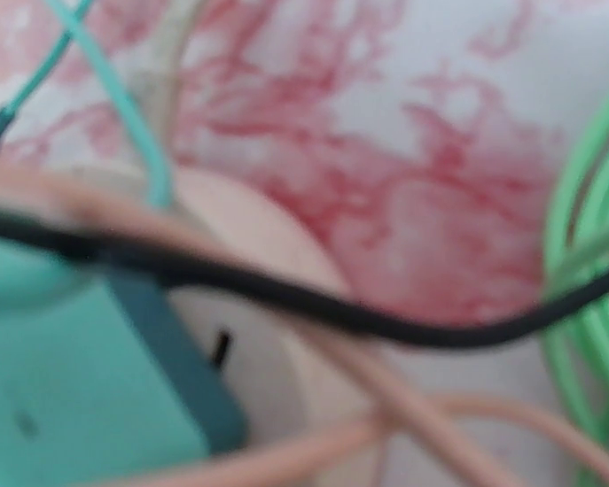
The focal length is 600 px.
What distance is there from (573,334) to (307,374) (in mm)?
44

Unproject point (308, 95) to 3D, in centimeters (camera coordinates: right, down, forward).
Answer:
(0.1, -2.9, 11.2)

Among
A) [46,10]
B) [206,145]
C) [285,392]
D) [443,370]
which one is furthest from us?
[46,10]

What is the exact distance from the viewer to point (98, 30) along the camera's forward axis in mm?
139

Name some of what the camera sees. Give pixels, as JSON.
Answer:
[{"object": "teal adapter", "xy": [33, 405]}]

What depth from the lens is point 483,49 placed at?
0.096 metres

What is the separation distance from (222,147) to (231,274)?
2.52 inches

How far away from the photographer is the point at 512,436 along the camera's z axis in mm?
95

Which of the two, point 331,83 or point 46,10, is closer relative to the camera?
point 331,83

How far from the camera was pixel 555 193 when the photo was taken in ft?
0.299

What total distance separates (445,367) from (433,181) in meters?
0.033

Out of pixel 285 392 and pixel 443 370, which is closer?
pixel 285 392

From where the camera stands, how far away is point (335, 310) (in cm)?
6.5

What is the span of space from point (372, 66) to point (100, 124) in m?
0.071

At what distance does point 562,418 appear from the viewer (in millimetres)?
90

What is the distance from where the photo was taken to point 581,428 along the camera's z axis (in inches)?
3.46

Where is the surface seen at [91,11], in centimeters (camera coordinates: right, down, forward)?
(-5.5, -6.2, 14.0)

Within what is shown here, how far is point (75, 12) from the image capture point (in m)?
0.141
